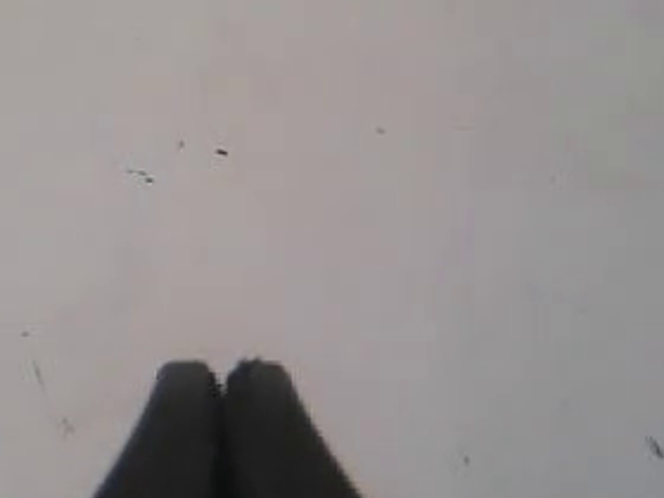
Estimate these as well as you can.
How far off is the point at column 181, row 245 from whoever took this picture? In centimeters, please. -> 29.0 cm
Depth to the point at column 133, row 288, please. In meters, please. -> 0.281 m
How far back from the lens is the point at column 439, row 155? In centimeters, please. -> 31.4 cm
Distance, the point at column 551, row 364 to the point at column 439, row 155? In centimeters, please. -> 6.8 cm
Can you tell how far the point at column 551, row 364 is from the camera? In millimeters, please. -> 271 mm
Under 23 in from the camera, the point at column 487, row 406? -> Yes
